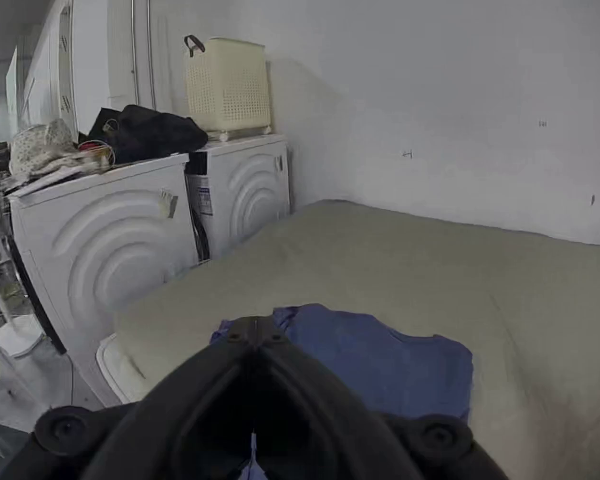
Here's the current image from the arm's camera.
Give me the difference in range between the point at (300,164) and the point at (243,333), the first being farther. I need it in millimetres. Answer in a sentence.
I'd say 1358 mm.
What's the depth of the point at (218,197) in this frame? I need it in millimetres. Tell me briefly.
Looks like 958 mm.
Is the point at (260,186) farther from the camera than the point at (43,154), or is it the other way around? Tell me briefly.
the point at (260,186)
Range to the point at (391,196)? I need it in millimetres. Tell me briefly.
Around 1276 mm.
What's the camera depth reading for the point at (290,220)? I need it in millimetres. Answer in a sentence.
Its depth is about 1117 mm.
